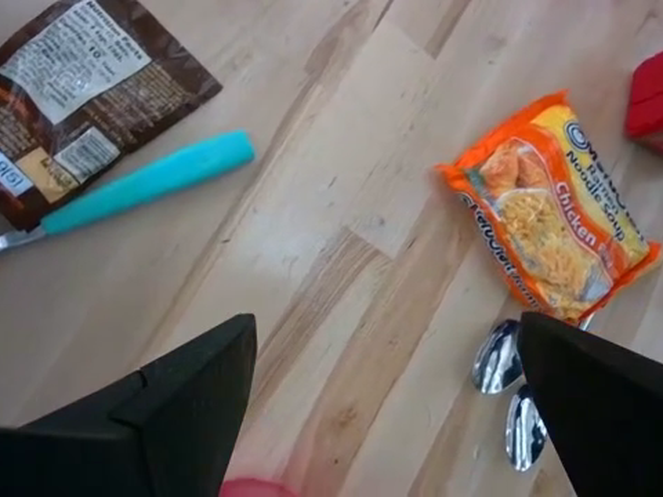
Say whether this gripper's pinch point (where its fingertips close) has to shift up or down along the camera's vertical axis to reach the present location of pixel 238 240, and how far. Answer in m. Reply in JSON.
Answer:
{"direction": "up", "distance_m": 0.024}

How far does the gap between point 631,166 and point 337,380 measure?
28.5 cm

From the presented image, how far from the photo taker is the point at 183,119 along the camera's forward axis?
0.805ft

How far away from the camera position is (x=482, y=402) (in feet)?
0.974

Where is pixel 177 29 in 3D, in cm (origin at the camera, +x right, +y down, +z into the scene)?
(-8.3, -11.9, 24.6)

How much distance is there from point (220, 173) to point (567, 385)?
0.203m

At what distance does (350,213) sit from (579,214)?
148mm

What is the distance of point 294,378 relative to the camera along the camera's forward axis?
26.0 cm

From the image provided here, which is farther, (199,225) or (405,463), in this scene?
(405,463)

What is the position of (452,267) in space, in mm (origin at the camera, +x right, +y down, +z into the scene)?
(80, 12, 293)

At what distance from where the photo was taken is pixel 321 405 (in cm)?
26.4

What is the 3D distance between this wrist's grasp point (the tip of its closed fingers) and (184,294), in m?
0.164

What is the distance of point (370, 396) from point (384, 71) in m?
0.204

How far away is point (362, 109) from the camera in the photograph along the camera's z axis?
0.907 ft

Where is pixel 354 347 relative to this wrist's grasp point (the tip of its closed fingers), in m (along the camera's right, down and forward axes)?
(0.000, 0.040, 0.162)

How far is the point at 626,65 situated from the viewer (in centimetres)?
34.3

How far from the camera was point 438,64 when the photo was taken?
11.54 inches

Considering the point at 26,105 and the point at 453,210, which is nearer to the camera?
the point at 26,105

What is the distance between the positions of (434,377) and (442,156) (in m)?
0.145

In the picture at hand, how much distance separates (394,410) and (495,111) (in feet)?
0.697

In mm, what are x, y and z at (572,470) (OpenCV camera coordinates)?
(47, 43, 84)

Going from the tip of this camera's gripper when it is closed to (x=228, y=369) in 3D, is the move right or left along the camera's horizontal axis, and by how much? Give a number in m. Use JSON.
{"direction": "left", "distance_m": 0.035}

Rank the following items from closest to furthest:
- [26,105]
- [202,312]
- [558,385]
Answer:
1. [558,385]
2. [26,105]
3. [202,312]

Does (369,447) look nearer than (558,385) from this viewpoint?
No

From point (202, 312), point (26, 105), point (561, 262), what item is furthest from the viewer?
point (561, 262)

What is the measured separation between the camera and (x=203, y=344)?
87 mm

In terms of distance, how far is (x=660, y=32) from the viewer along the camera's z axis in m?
0.356
